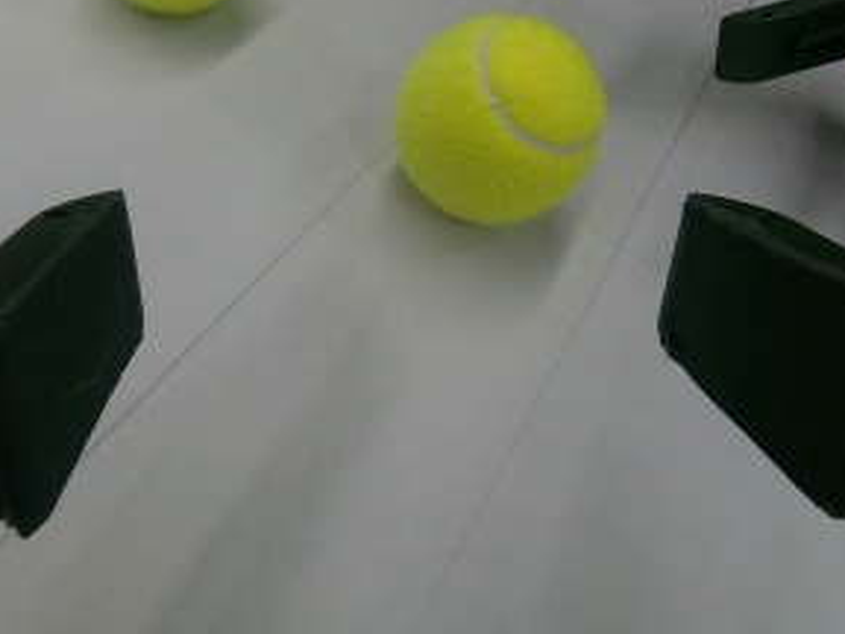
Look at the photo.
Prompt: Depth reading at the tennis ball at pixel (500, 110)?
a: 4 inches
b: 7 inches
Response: b

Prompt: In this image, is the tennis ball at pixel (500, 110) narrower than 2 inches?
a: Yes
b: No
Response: b

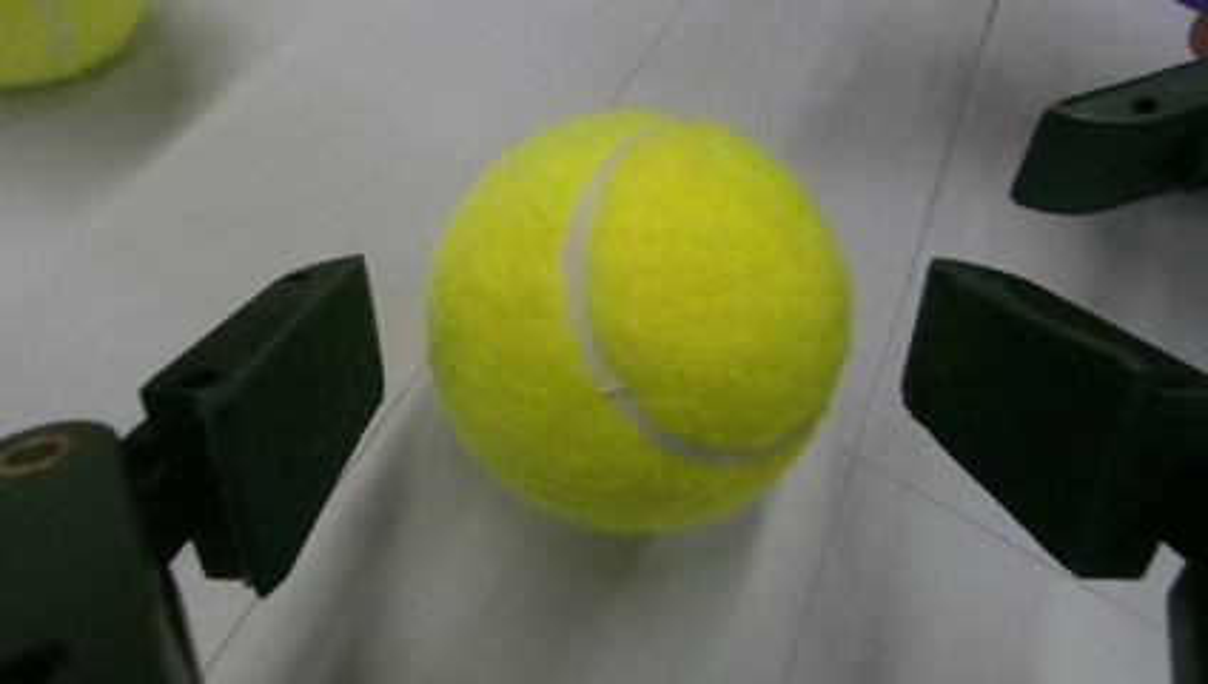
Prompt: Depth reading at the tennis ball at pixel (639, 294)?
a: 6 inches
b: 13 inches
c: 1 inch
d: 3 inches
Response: d

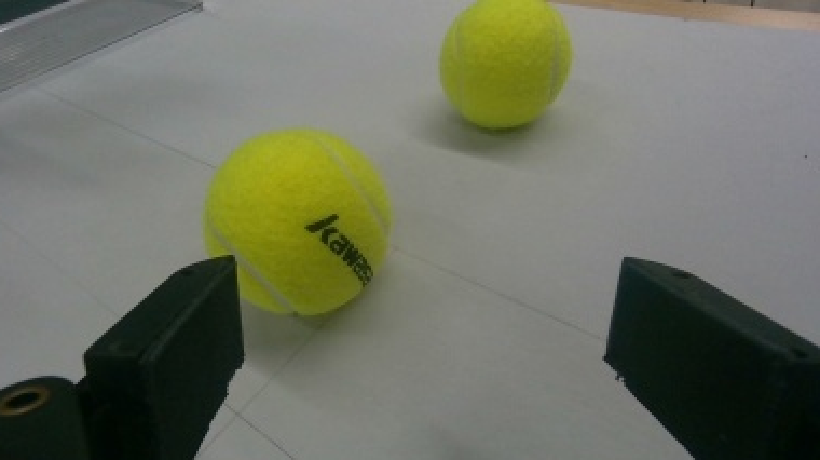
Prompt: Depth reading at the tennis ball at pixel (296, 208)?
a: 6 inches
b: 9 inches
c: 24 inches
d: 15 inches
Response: a

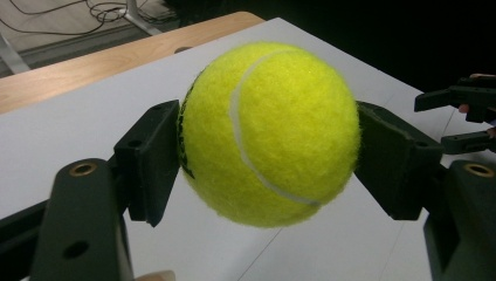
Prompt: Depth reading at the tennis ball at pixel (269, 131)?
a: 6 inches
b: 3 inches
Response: b

